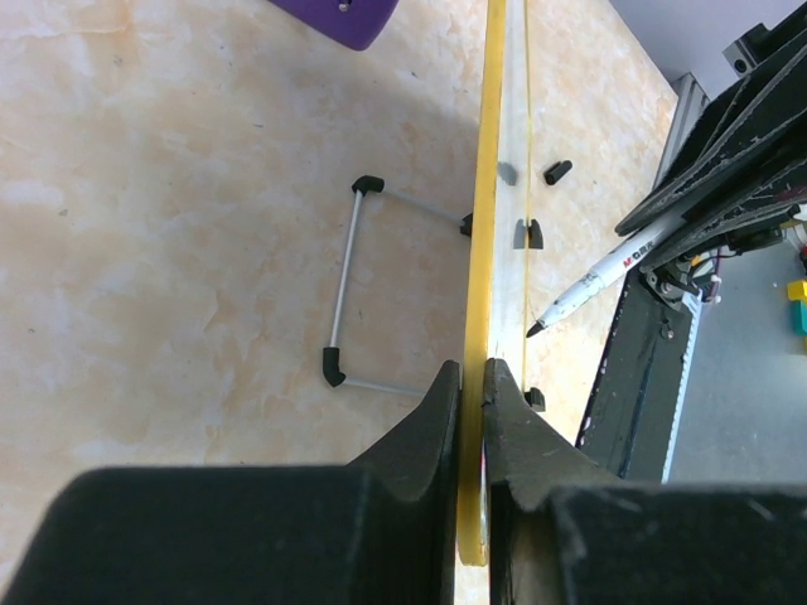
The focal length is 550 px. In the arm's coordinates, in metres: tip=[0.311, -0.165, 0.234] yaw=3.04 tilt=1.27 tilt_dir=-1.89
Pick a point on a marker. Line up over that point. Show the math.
Marker: pixel (623, 259)
Going straight down, the gripper lands at: (255, 435)
Gap right in the picture ≈ 0.072 m
Gap up in the picture ≈ 0.054 m
Picture right, in the arm's axes = (cos(yaw), sin(yaw)) = (cos(3.04), sin(3.04)) = (-0.995, 0.101)
Picture up, in the arm's axes = (-sin(yaw), cos(yaw)) = (-0.101, -0.995)
Move = gap right × picture right + gap up × picture up = 0.072 × (-0.995, 0.101) + 0.054 × (-0.101, -0.995) = (-0.077, -0.046) m
New position = tip + move = (0.311, -0.165) + (-0.077, -0.046) = (0.234, -0.211) m
Length of the move = √((-0.077)² + (-0.046)²) = 0.090 m
Lined up before moving (within 0.02 m)? 0.090 ≥ 0.02, so no
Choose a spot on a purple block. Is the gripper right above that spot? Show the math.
Purple block: pixel (352, 25)
Going straight down, the gripper lands at: (255, 435)
Gap right in the picture ≈ 0.022 m
Gap up in the picture ≈ 0.297 m
Picture right, in the arm's axes = (cos(yaw), sin(yaw)) = (cos(3.04), sin(3.04)) = (-0.995, 0.101)
Picture up, in the arm's axes = (-sin(yaw), cos(yaw)) = (-0.101, -0.995)
Move = gap right × picture right + gap up × picture up = 0.022 × (-0.995, 0.101) + 0.297 × (-0.101, -0.995) = (-0.052, -0.293) m
New position = tip + move = (0.311, -0.165) + (-0.052, -0.293) = (0.259, -0.458) m
Length of the move = √((-0.052)² + (-0.293)²) = 0.298 m
Lined up (within 0.02 m)? 0.298 ≥ 0.02, so no
